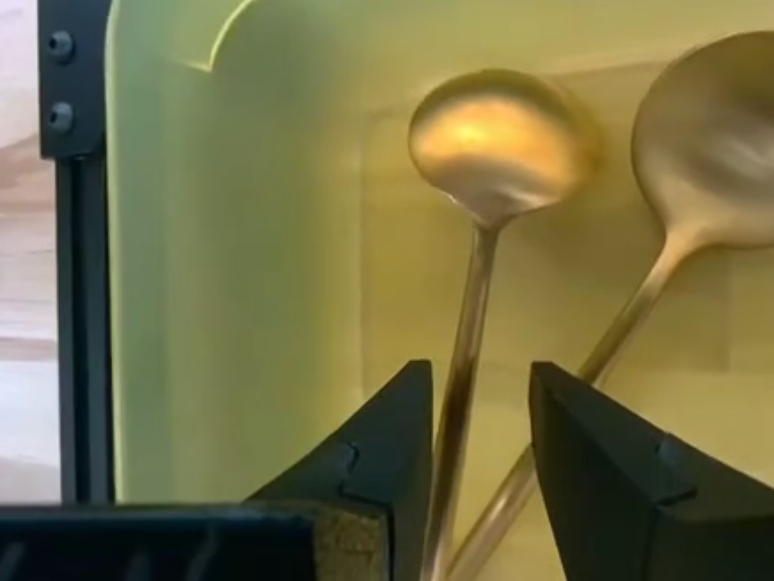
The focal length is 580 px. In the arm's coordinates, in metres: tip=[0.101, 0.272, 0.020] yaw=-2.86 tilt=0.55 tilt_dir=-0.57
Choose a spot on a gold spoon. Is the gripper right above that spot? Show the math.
Gold spoon: at (757, 116)
Going straight down, the gripper lands at: (513, 372)
Error right in the picture ≈ 0.048 m
Error up in the picture ≈ 0.046 m
Picture right, in the arm's axes = (cos(yaw), sin(yaw)) = (cos(-2.86), sin(-2.86)) = (-0.961, -0.278)
Picture up, in the arm's axes = (-sin(yaw), cos(yaw)) = (0.278, -0.961)
Move = error right × picture right + error up × picture up = 0.048 × (-0.961, -0.278) + 0.046 × (0.278, -0.961) = (-0.033, -0.058) m
New position = tip + move = (0.101, 0.272) + (-0.033, -0.058) = (0.068, 0.214) m
Distance to move = √((-0.033)² + (-0.058)²) = 0.067 m
Lined up (within 0.02 m)? 0.067 ≥ 0.02, so no
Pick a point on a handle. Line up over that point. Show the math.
Handle: at (473, 311)
Going straight down, the gripper lands at: (513, 372)
Error right in the picture ≈ -0.008 m
Error up in the picture ≈ 0.014 m
Picture right, in the arm's axes = (cos(yaw), sin(yaw)) = (cos(-2.86), sin(-2.86)) = (-0.961, -0.278)
Picture up, in the arm's axes = (-sin(yaw), cos(yaw)) = (0.278, -0.961)
Move = error right × picture right + error up × picture up = -0.008 × (-0.961, -0.278) + 0.014 × (0.278, -0.961) = (0.012, -0.011) m
New position = tip + move = (0.101, 0.272) + (0.012, -0.011) = (0.113, 0.261) m
Distance to move = √(0.012² + (-0.011)²) = 0.016 m
Already lined up (within 0.02 m)? 0.016 < 0.02, so yes
